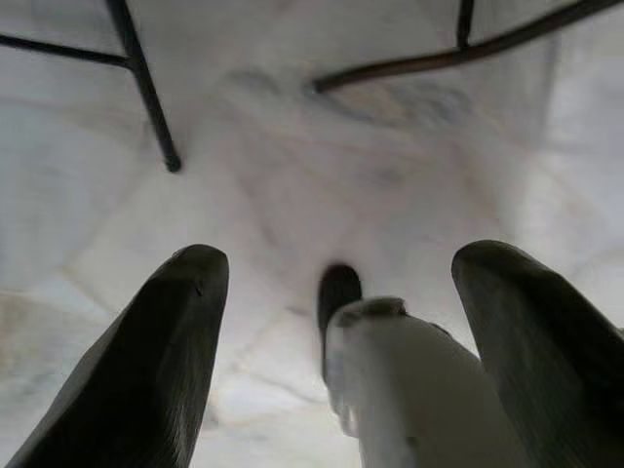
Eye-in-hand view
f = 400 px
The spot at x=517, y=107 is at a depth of 25 inches.
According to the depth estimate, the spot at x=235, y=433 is 25 inches from the camera.
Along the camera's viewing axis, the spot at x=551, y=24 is 16 inches out.
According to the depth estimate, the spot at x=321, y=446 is 25 inches from the camera.
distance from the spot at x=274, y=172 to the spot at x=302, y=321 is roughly 9 inches
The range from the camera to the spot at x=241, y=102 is 24 inches.
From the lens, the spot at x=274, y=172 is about 24 inches away.
